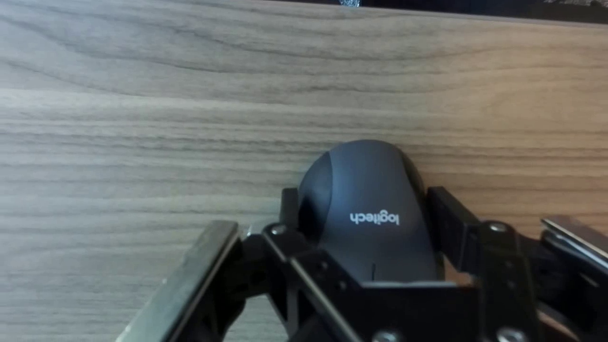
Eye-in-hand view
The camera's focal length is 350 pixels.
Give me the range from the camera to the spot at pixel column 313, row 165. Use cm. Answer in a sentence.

Looking through the camera, the spot at pixel column 313, row 165 is about 17.4 cm away.

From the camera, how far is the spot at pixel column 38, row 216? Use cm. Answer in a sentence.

The spot at pixel column 38, row 216 sits 17.9 cm from the camera.

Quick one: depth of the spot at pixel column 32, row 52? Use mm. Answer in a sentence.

Relative to the camera, the spot at pixel column 32, row 52 sits at a depth of 172 mm.

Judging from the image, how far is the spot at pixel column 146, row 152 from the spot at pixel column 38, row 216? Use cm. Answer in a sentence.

Measured in 3D, the distance from the spot at pixel column 146, row 152 to the spot at pixel column 38, row 216 is 6.5 cm.

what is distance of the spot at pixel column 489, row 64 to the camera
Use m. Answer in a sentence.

Measured from the camera, the spot at pixel column 489, row 64 is 0.183 m away.

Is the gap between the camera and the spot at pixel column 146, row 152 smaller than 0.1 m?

no

